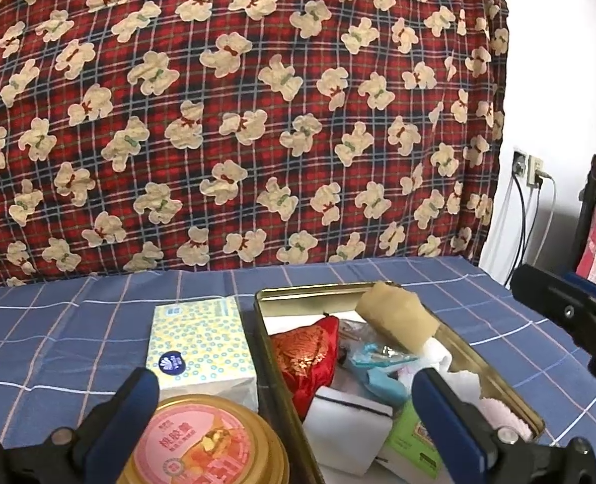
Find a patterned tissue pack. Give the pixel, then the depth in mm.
column 203, row 352, 236 mm
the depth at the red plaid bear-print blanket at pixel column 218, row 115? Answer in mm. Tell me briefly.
The camera is 435 mm from the red plaid bear-print blanket at pixel column 218, row 115.
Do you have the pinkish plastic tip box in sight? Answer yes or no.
no
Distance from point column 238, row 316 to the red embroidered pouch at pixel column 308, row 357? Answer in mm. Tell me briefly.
Around 84 mm.
